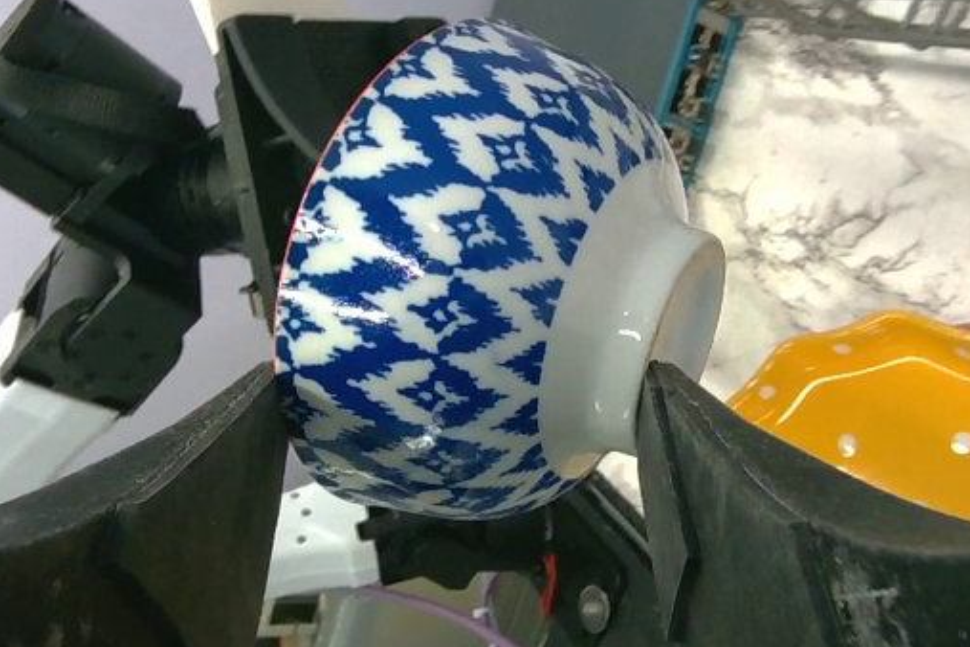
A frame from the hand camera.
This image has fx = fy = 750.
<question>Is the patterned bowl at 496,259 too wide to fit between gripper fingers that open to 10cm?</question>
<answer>no</answer>
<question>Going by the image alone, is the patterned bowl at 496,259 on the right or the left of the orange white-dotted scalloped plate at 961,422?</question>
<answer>left</answer>
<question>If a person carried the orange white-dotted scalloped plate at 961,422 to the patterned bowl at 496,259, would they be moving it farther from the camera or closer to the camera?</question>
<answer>closer</answer>
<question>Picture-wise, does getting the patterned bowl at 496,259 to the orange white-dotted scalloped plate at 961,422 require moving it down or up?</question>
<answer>down</answer>
